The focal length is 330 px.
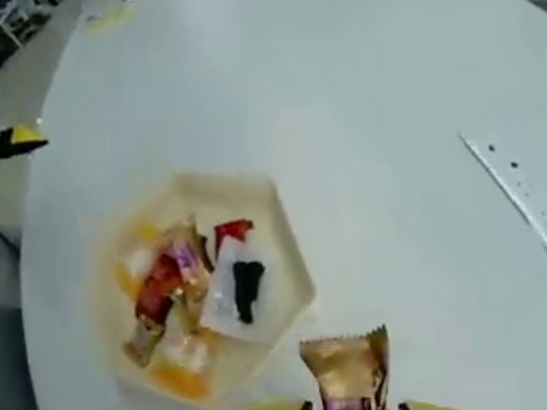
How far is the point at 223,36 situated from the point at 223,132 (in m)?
0.263

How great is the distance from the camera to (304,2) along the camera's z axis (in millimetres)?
591

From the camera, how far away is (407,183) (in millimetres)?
320

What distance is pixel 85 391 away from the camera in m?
0.261

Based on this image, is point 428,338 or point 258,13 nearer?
point 428,338

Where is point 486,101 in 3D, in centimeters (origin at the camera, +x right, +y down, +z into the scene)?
(27.9, -15.7, 37.7)

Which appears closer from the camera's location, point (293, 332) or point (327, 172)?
point (293, 332)

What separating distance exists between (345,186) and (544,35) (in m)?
0.652

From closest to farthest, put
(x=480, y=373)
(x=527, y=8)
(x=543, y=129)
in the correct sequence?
1. (x=480, y=373)
2. (x=543, y=129)
3. (x=527, y=8)

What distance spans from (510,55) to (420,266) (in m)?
0.462

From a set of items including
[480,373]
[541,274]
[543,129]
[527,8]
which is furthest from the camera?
[527,8]

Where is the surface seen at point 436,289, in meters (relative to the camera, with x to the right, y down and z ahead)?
(0.139, 0.072, 0.256)

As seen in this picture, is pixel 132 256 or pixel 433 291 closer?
pixel 433 291

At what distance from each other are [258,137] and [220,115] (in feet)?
0.237

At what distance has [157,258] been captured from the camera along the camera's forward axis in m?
0.295

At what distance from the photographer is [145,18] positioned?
70.6cm

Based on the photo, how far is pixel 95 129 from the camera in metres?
0.469

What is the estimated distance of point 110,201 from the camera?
37.7 cm

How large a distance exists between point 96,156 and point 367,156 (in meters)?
0.366

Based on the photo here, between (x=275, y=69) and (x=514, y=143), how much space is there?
33.8 centimetres

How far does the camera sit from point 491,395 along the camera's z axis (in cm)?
19.6

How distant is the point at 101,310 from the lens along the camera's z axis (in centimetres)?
30.4

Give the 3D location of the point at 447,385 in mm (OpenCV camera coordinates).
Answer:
(134, 144, 211)
